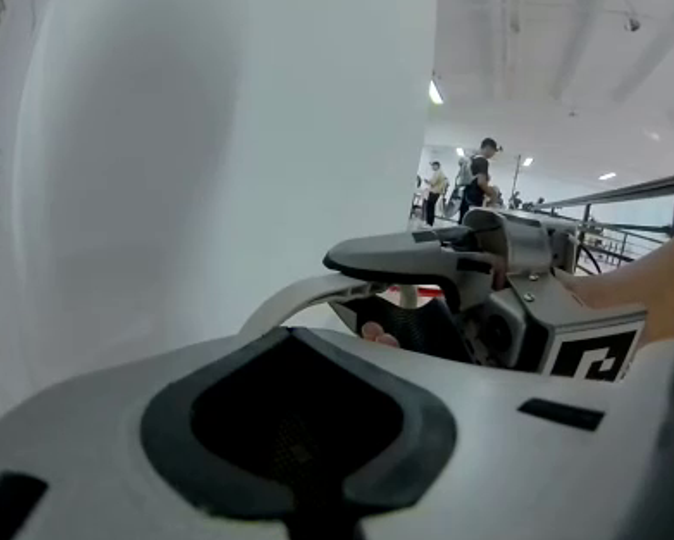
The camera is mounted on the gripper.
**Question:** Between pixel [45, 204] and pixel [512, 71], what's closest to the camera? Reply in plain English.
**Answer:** Pixel [45, 204] is in front.

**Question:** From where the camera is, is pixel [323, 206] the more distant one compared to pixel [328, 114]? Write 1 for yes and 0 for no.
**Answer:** 1

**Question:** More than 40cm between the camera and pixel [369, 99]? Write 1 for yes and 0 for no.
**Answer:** 1

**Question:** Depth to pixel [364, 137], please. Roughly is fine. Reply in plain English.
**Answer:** Pixel [364, 137] sits about 56cm away.

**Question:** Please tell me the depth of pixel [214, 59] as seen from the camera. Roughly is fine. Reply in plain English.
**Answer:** It's 21cm away.

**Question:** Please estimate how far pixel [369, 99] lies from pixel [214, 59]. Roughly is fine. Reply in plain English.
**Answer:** I'd say 41cm.

